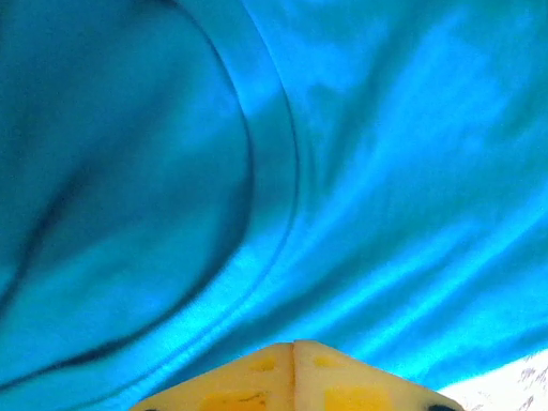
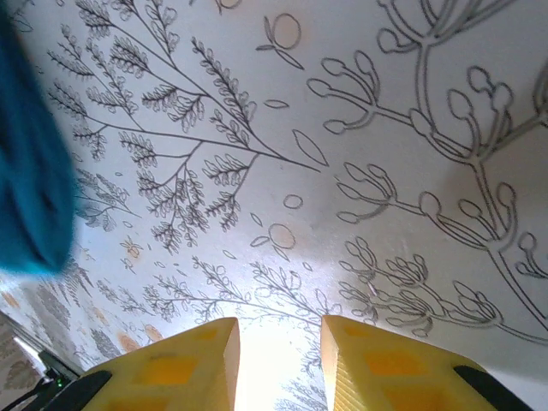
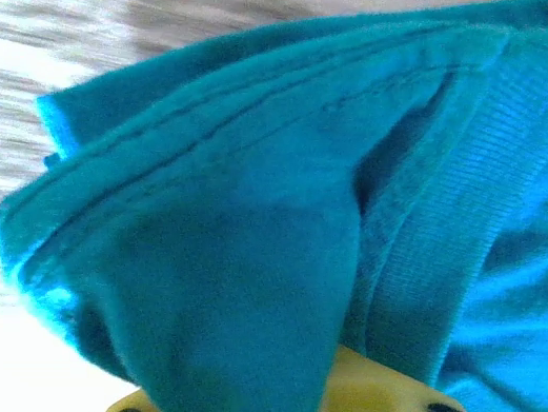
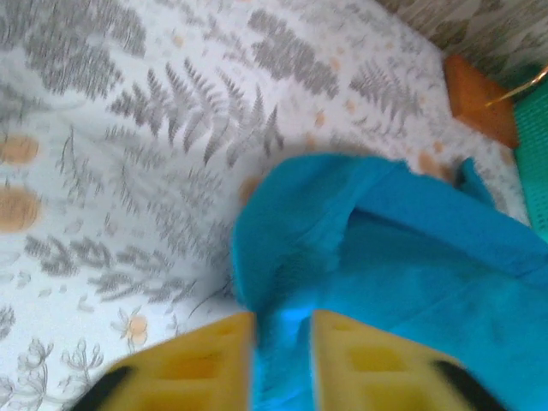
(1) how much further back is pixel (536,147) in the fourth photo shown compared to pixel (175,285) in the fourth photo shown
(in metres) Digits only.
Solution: 0.389
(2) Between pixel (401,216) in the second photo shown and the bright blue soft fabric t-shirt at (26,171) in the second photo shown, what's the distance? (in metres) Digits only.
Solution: 0.154
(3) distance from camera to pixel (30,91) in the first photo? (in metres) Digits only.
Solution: 0.122
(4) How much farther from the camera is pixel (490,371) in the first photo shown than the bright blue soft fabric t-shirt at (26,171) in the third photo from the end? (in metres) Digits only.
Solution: 0.062
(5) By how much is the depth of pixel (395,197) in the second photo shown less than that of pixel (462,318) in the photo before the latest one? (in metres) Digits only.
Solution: 0.028
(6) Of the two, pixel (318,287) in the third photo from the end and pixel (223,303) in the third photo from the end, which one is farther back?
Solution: pixel (223,303) in the third photo from the end
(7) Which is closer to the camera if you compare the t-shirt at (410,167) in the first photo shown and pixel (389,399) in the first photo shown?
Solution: pixel (389,399) in the first photo shown
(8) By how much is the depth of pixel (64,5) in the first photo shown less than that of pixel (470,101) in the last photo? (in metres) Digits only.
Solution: 0.453
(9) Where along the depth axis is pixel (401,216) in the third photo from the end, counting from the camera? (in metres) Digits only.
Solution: 0.076
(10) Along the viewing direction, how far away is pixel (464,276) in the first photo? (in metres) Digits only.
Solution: 0.180
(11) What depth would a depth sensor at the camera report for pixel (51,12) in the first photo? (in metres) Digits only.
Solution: 0.121
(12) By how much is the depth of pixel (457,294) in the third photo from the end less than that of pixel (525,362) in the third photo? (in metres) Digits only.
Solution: 0.037
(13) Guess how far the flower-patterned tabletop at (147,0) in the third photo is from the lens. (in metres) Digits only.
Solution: 0.077
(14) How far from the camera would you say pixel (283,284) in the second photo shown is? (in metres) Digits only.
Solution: 0.111
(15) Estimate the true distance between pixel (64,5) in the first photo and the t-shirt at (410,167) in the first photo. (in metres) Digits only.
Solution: 0.129
